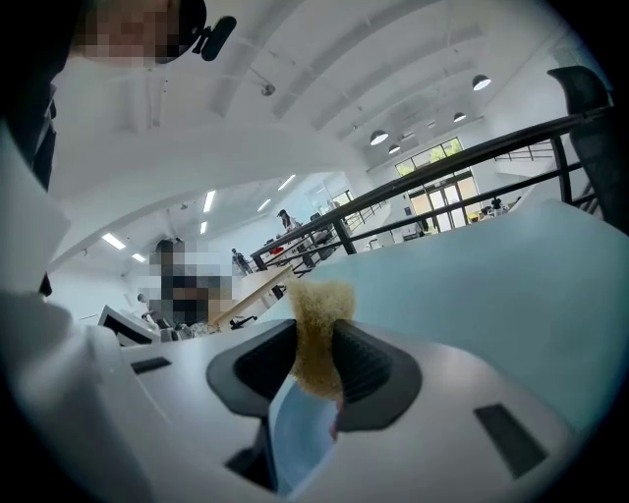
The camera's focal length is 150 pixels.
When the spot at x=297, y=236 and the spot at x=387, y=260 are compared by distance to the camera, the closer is the spot at x=387, y=260.
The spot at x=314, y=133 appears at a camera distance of 4.018 meters.
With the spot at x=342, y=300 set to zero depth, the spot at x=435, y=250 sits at 0.298 meters.
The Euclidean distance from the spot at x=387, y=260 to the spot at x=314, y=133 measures 5.047 meters.
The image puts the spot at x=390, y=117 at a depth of 3.839 meters.
